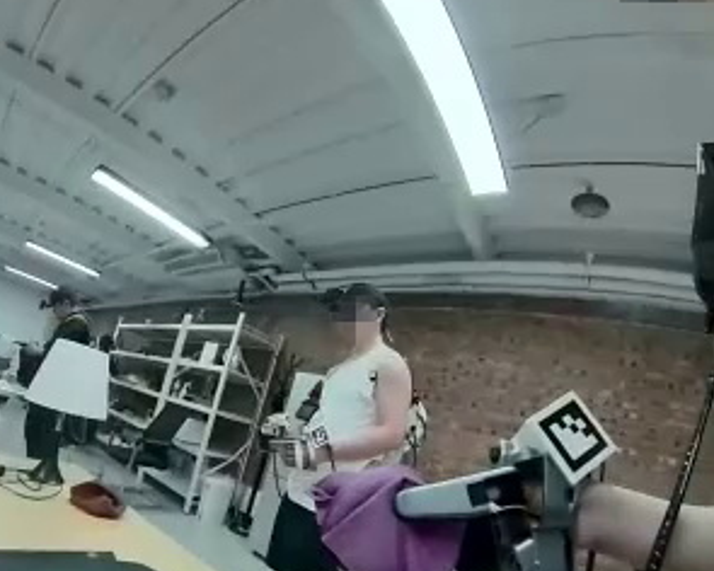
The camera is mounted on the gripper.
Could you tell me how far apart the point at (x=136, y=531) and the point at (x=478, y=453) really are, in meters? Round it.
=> 2.50 m
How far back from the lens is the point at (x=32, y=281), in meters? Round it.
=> 4.33 m
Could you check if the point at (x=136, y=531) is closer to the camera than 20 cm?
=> No
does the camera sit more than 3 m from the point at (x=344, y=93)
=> No
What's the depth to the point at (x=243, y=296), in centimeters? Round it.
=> 416 cm
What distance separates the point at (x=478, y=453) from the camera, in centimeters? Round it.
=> 251 cm
